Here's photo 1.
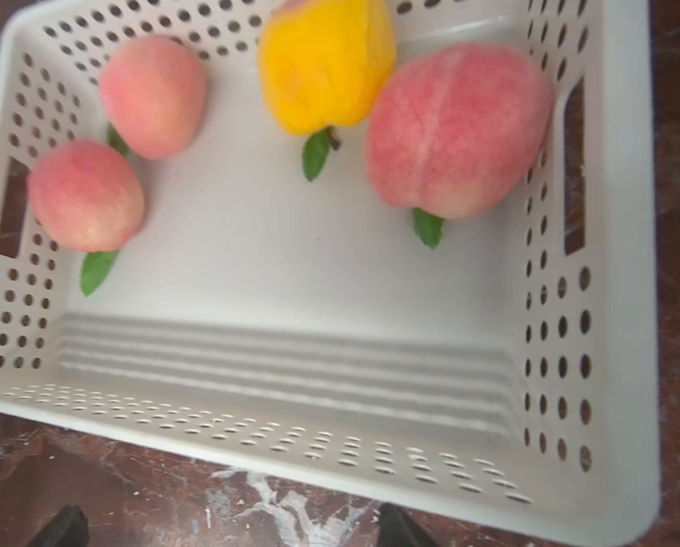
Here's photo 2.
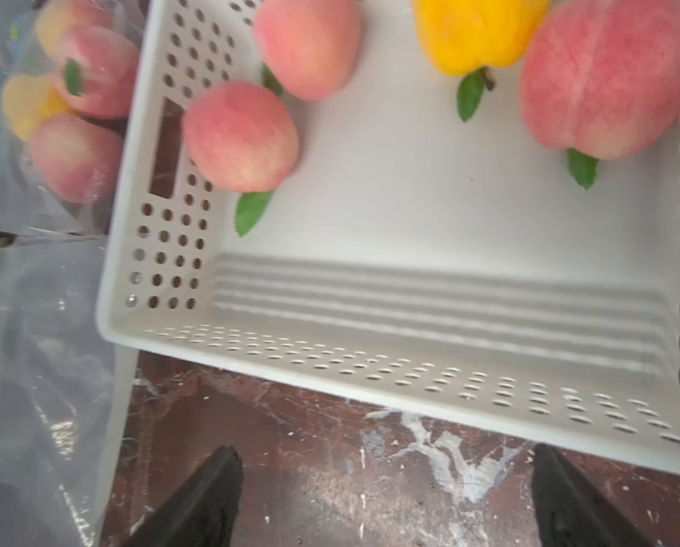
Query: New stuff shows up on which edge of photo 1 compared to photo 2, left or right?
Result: right
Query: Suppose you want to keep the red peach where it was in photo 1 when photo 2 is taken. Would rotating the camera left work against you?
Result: yes
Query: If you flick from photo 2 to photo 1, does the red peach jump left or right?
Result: left
